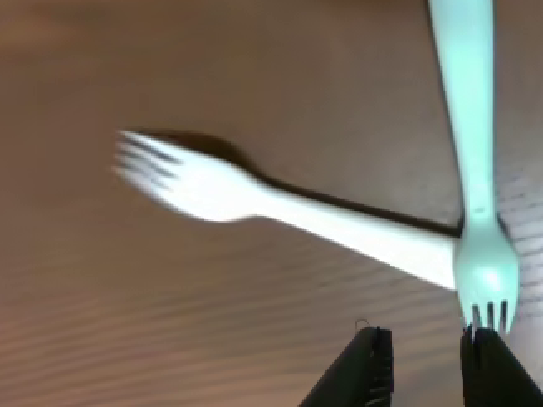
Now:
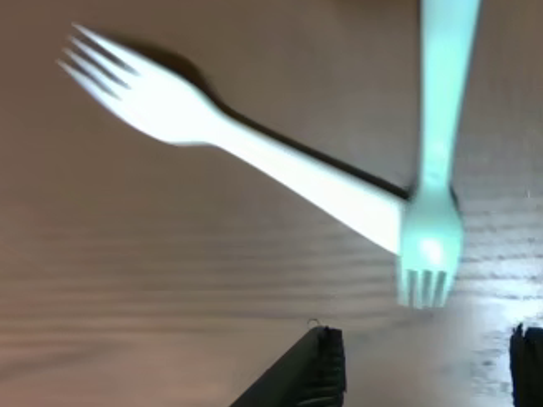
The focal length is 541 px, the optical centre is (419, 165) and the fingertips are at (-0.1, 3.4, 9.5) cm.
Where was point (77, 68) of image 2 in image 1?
[126, 168]
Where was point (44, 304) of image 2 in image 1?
[134, 385]
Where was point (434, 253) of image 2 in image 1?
[493, 283]
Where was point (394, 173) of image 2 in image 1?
[440, 213]
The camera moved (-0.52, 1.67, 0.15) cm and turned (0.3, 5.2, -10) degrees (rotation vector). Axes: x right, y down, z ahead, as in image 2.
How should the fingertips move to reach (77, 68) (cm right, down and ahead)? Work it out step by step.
Same point in image 1: (126, 168)
Lens distortion: small
Corrected for the turn = (126, 168) rotated by (-0.3, -5.2, 10) degrees = (63, 113)
Disparity in y = 113 - 68 = 45 px
Pixels from centre = 113 - 165 = -52 px
Depth = (focal length · move down - pixels from centre · move ahead) / disparity = (541 · 1.67 - (-52) · 0.15) / 45 = (903.47 - (-7.8)) / 45 = 911.27 / 45 = 20.3 cm
Right of the camera = (x - centre x) · depth / focal length = (77 - 419) · 20.3 / 541 = -12.8 cm
Down from the camera = (y - centre y) · depth / focal length = (68 - 165) · 20.3 / 541 = -3.6 cm
From the fingertips = (right, down, depth) - fingertips = (-12.8, -3.6, 20.3) - (-0.1, 3.4, 9.5) = (-12.7, -7.0, 10.8) cm
Between the fingers? no
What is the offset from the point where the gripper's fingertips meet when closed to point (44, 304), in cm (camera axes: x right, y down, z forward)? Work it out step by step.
Same point in image 1: (134, 385)
Lens distortion: small
Corrected for the turn = (134, 385) rotated by (-0.3, -5.2, 10) degrees = (30, 341)
Disparity in y = 341 - 304 = 37 px
Pixels from centre = 341 - 165 = 176 px
Depth = (focal length · move down - pixels from centre · move ahead) / disparity = (541 · 1.67 - 176 · 0.15) / 37 = (903.47 - 26.4) / 37 = 877.07 / 37 = 23.7 cm
Right of the camera ≈ -16.7 cm
Down from the camera ≈ 6.2 cm
From the fingertips = (right, down, depth) - fingertips = (-16.7, 6.2, 23.7) - (-0.1, 3.4, 9.5) = (-16.6, 2.8, 14.2) cm
Between the fingers? no
